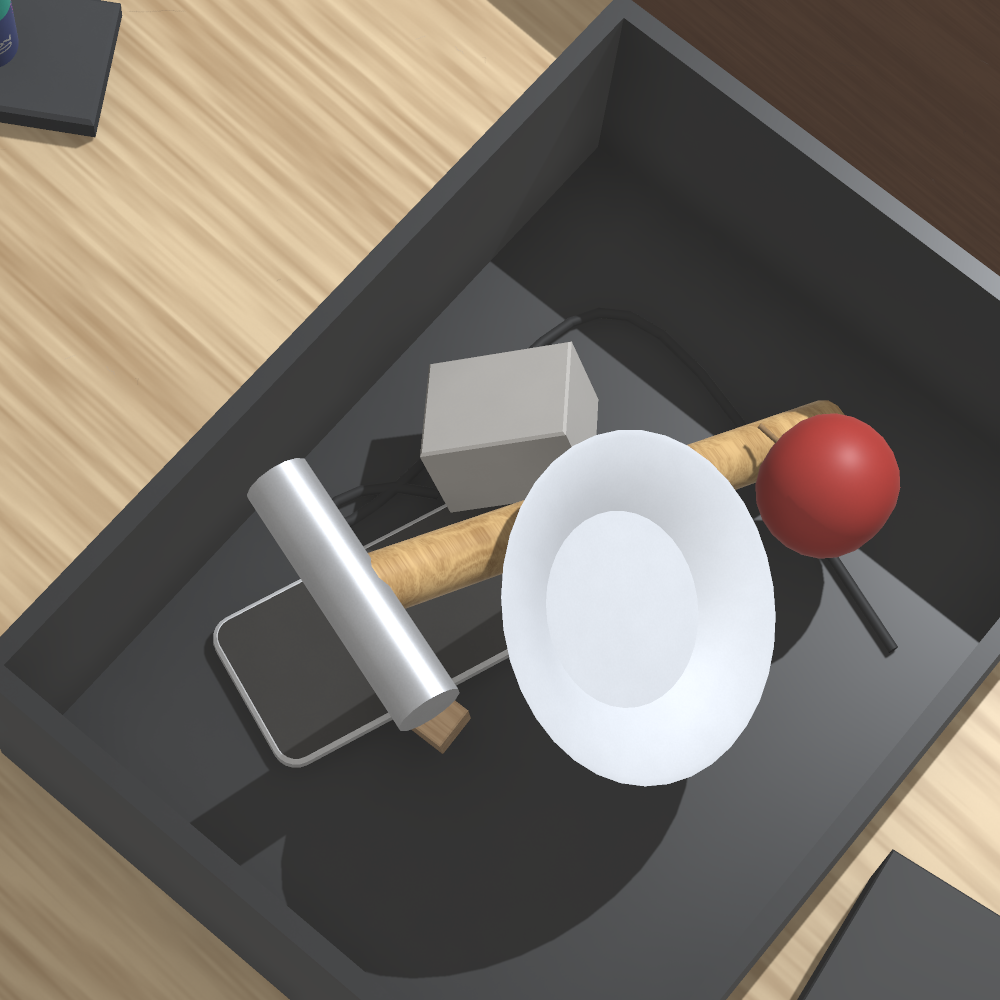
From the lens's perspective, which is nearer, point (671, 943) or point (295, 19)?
point (671, 943)

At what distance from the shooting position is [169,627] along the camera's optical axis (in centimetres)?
123.3

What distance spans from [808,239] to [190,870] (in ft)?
1.288

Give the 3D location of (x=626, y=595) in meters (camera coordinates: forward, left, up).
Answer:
(1.157, -0.051, -0.039)

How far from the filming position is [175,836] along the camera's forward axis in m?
1.081

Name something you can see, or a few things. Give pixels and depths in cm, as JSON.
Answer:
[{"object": "block", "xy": [503, 422], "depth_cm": 120.5}]

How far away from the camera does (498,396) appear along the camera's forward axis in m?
1.215

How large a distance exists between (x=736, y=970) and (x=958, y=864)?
0.592 ft

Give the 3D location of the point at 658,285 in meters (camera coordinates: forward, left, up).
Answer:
(1.306, -0.072, 0.098)

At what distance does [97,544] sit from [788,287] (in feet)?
1.185

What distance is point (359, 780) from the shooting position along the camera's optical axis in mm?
1214

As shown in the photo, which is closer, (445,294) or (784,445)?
(784,445)

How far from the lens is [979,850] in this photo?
4.014ft

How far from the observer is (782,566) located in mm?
1261

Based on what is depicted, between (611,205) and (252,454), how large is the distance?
231mm

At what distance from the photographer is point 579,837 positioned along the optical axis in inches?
47.69

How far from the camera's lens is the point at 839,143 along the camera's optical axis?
195.4 cm

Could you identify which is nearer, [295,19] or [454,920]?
[454,920]
